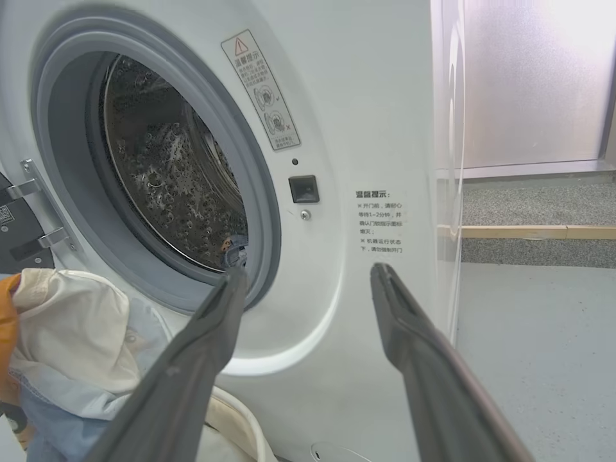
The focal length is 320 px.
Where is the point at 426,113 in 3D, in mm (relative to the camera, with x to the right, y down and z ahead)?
(64, -63, 169)

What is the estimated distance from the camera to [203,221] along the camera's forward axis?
1.694 feet

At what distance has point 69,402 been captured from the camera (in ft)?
0.708

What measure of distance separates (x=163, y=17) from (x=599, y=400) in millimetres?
792

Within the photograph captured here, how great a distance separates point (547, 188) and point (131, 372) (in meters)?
1.134

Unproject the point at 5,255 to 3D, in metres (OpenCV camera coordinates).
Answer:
(-0.383, 0.030, 0.384)

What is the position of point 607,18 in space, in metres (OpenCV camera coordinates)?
(0.806, -0.574, 0.791)

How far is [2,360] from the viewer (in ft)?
0.614

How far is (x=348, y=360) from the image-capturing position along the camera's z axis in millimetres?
291

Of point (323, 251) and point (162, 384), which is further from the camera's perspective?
point (323, 251)

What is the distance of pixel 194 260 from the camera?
476mm

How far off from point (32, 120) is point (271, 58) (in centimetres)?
32.9

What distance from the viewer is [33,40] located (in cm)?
28.5

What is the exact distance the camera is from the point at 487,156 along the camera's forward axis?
106.5cm

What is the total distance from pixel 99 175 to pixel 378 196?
41.0cm

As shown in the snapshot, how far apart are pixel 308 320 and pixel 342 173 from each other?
0.167 m

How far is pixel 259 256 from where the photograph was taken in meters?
0.296

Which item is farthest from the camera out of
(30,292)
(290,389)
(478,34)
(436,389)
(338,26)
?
(478,34)

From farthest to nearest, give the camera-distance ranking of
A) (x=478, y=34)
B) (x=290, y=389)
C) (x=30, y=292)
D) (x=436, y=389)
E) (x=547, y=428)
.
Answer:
(x=478, y=34)
(x=547, y=428)
(x=290, y=389)
(x=30, y=292)
(x=436, y=389)

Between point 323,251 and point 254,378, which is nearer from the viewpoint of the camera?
point 323,251

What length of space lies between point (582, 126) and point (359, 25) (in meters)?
1.147

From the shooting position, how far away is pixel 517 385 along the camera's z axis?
0.561 metres

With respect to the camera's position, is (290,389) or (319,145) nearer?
(319,145)
